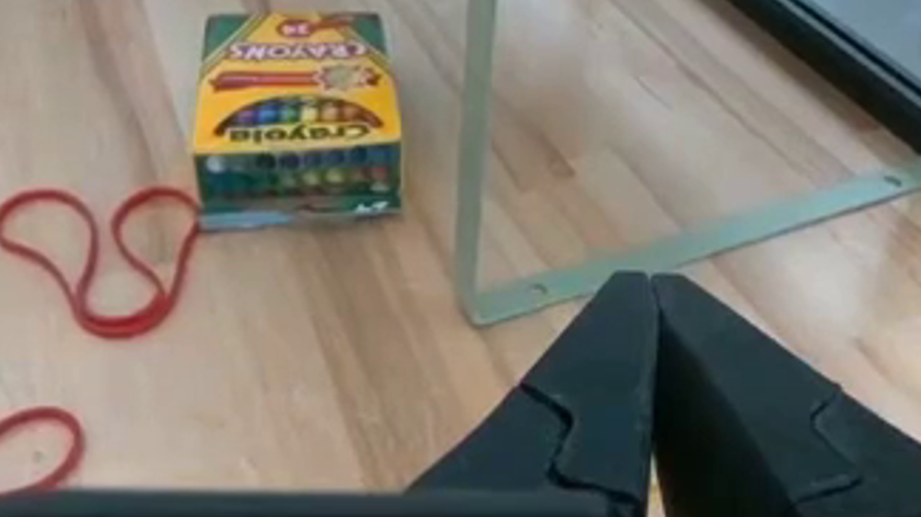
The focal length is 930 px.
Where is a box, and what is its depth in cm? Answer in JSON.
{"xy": [294, 132], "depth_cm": 33.3}
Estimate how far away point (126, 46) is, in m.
0.41
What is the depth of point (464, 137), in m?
0.27
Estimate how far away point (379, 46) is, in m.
0.39
